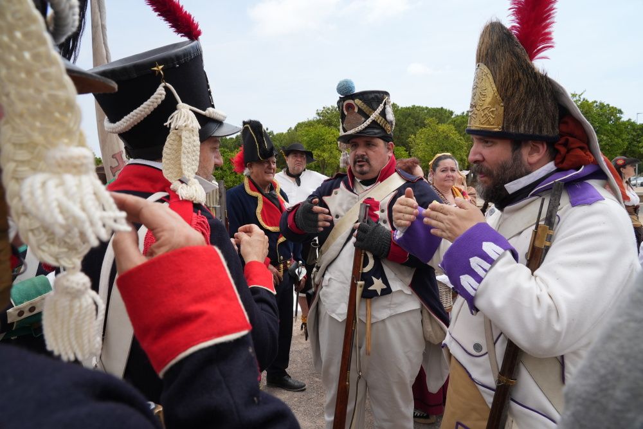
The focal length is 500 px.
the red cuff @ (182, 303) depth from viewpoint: 672 mm
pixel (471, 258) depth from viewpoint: 1124 mm
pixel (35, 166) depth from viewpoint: 545 mm
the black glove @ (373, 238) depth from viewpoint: 1624 mm
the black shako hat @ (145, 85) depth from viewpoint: 1024 mm
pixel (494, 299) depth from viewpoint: 1070 mm
